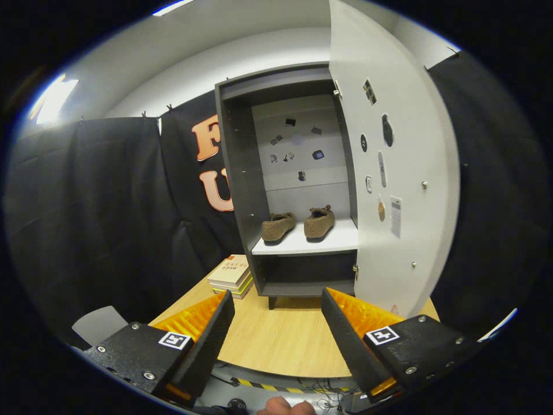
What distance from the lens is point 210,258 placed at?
1.166 metres

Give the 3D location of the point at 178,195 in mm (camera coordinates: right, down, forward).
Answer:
(-641, -94, 1118)

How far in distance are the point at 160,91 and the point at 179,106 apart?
440 mm

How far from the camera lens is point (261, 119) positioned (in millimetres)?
694

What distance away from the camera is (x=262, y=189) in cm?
72.6

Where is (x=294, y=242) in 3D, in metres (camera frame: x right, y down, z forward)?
(0.055, 0.127, 0.580)

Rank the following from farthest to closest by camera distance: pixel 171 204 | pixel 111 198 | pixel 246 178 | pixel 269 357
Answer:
pixel 171 204
pixel 111 198
pixel 246 178
pixel 269 357

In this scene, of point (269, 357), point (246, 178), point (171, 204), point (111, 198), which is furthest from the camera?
point (171, 204)

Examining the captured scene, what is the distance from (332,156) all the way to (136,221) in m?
1.157

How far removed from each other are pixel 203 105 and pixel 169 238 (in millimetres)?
1004

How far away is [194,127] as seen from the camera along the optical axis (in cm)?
100.4

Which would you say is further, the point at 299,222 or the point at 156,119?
the point at 156,119

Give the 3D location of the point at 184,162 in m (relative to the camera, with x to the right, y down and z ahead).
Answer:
(-0.577, -0.333, 1.065)

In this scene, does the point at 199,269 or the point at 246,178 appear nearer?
the point at 246,178

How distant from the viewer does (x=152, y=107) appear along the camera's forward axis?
3.582 feet

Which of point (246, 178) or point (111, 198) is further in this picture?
point (111, 198)

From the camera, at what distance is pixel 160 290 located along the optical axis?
0.980 metres

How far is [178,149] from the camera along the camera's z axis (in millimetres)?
1058

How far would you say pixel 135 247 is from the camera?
2.999 ft

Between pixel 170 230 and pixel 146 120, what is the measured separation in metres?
0.943

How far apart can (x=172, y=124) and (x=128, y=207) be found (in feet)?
2.297

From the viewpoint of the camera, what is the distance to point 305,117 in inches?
25.95

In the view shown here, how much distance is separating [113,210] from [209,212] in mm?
637
